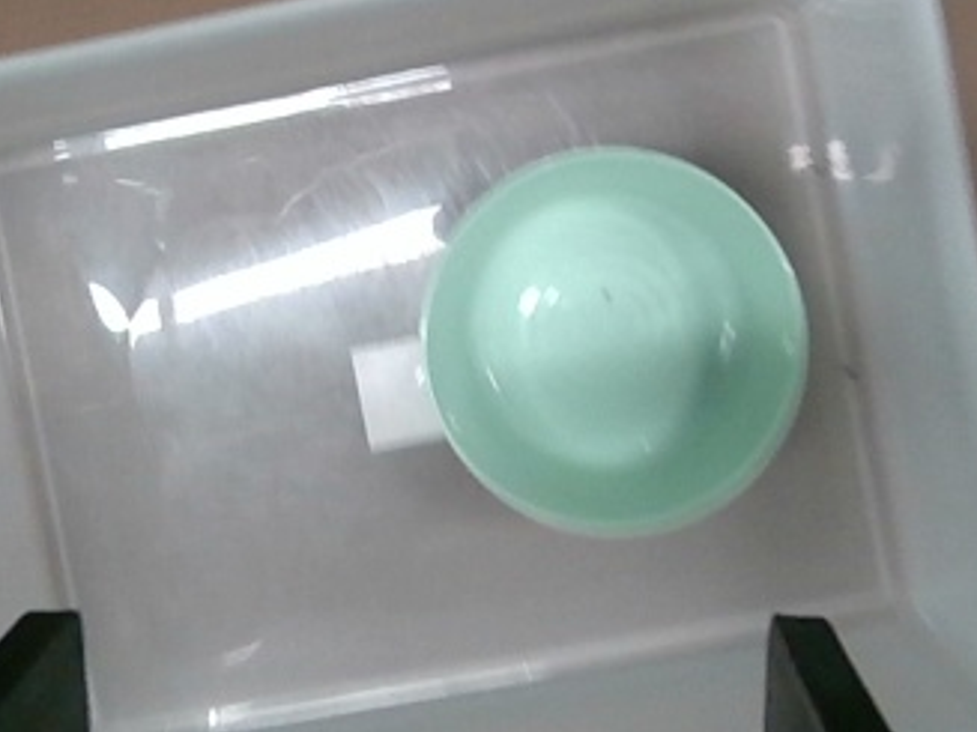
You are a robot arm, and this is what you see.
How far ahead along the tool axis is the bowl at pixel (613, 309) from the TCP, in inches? That'd be 9.6 inches.
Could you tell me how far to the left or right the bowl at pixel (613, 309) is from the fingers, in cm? 5.0 centimetres right, approximately.
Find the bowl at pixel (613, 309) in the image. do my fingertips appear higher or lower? In the image, the fingertips appear lower than the bowl at pixel (613, 309).
